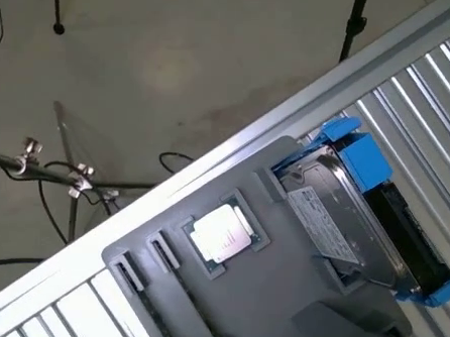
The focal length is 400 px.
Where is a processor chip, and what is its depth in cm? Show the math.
Location: (221, 232)
Edges: (197, 248), (246, 219)
Span in pixels = √((246 − 197)² + (248 − 219)²) = 57 px
Actual span ≈ 5.0 cm
Depth = focal length × actual span ÷ span in pixels = 400 × 5.0 ÷ 57 = 35.1 cm
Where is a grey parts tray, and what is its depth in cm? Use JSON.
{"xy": [275, 306], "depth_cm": 36.0}
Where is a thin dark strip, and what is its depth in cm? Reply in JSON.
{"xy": [161, 330], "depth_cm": 34.3}
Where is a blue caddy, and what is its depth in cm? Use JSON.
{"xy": [365, 161], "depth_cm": 21.1}
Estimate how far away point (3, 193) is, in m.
1.245
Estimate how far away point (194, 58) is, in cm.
127.8
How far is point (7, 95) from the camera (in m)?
1.255
